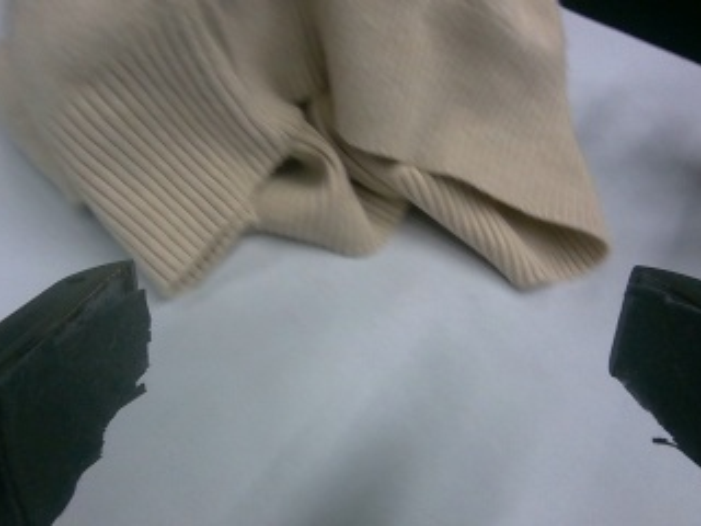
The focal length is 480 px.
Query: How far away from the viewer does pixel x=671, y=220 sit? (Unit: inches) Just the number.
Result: 10.3
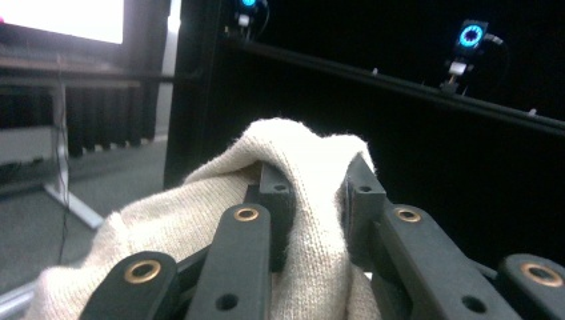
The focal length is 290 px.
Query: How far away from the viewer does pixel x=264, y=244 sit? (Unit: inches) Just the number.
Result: 2.5
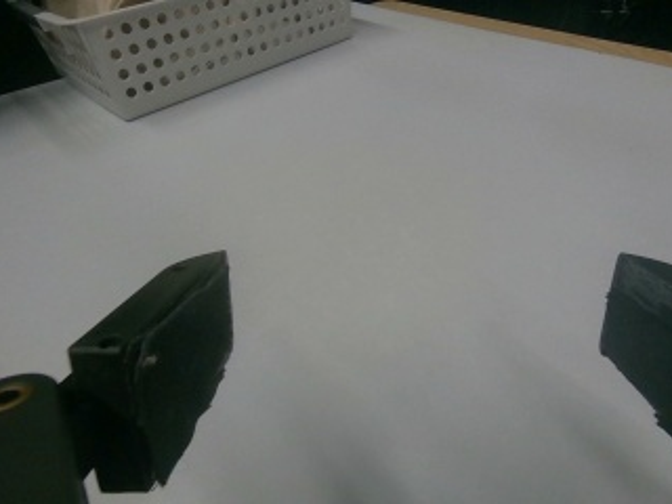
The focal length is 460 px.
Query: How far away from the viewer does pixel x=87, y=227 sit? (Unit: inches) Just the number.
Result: 11.7
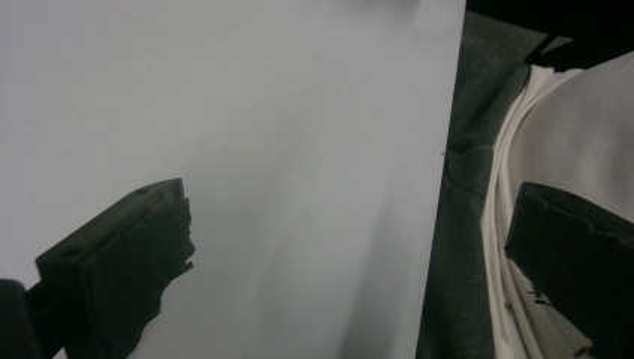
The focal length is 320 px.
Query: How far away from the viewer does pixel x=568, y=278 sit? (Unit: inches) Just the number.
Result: 2.8
